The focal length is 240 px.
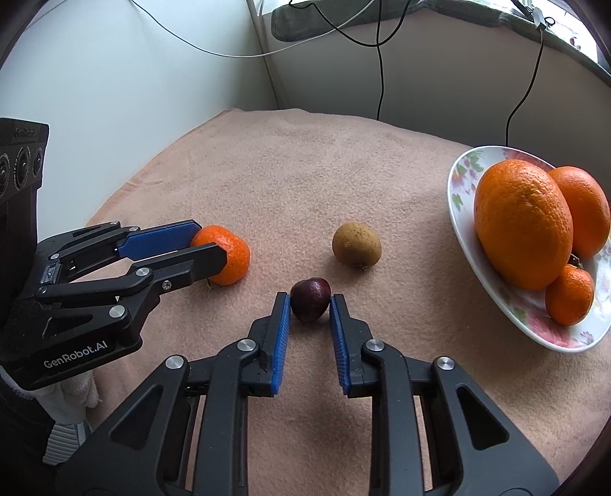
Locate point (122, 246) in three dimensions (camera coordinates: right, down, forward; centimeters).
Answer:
(-11.7, 0.3, 11.5)

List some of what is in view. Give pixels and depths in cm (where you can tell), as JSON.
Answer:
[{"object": "dark red fruit", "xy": [310, 300], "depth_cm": 11.5}, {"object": "small tangerine", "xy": [570, 295]}, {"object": "flowered dish", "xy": [463, 213], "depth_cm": 12.1}, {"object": "round brown fruit", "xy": [357, 243], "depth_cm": 12.9}]

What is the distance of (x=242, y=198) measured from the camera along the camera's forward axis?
20.9 cm

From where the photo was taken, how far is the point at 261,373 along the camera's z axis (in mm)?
68

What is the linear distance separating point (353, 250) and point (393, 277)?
1.25 inches

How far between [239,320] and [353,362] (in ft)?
0.278

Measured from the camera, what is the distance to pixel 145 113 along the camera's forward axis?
27.2cm

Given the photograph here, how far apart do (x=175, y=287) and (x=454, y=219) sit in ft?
0.489

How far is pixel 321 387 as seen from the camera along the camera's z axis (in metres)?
0.101

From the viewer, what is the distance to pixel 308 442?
0.083 metres

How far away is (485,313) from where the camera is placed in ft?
0.341

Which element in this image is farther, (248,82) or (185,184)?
(248,82)

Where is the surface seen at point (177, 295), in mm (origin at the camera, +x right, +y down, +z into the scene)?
(-96, 40, 153)

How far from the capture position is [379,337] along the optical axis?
114 millimetres

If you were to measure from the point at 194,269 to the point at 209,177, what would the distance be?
0.562 feet

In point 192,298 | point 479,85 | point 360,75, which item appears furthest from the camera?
point 360,75

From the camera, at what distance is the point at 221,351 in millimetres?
72

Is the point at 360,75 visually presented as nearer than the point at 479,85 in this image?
No
